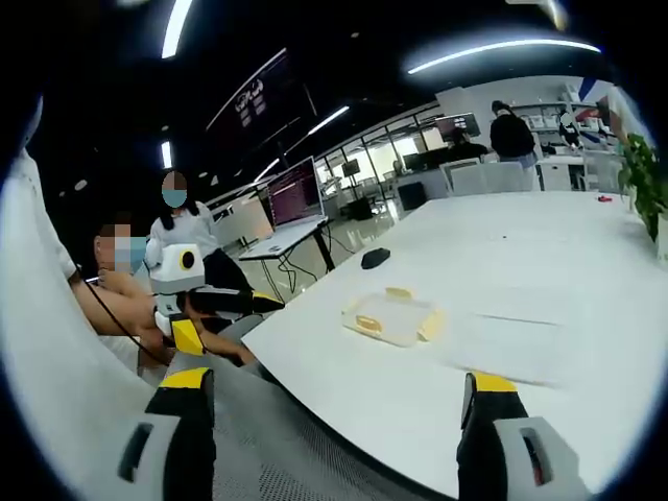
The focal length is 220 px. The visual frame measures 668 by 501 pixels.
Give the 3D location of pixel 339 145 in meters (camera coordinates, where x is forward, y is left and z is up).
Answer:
(4.961, -0.114, 3.024)

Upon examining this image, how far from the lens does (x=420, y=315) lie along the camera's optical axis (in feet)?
1.20

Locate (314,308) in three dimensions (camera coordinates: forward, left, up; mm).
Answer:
(543, 51, -108)

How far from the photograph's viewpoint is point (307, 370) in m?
0.35

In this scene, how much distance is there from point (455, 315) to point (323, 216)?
589 mm

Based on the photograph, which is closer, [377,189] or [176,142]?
[176,142]

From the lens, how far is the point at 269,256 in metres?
0.68

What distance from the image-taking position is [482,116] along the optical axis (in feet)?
9.24

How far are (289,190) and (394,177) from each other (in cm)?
449.3

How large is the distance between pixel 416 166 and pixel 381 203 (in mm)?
1317

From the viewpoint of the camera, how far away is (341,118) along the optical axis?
15.134 ft

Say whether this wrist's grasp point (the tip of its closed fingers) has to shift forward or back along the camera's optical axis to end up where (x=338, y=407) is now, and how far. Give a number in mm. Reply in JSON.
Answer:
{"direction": "forward", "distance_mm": 127}

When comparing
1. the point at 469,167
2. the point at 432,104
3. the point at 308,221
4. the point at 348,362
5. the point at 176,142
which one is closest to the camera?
the point at 348,362

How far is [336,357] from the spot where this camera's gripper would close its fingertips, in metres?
0.25

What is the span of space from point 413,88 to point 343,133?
2108 millimetres

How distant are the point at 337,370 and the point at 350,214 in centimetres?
511.0

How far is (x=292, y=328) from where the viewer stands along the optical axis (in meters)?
0.49

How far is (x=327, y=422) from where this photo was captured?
0.24 m

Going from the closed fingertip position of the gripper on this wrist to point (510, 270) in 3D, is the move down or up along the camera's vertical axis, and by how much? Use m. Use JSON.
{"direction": "up", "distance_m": 0.044}

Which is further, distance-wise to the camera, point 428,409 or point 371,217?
point 371,217

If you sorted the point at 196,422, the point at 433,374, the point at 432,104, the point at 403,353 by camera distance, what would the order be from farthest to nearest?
the point at 432,104 → the point at 403,353 → the point at 433,374 → the point at 196,422

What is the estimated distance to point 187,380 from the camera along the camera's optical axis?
0.08m

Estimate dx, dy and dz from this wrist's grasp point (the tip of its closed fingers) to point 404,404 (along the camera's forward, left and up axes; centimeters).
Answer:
(9.5, -7.4, -11.7)

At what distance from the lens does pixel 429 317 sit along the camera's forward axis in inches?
13.70

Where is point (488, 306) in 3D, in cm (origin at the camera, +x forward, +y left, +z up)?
(30.0, -25.9, -6.9)

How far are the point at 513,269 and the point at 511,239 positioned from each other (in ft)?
0.51

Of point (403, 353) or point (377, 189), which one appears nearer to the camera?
point (403, 353)
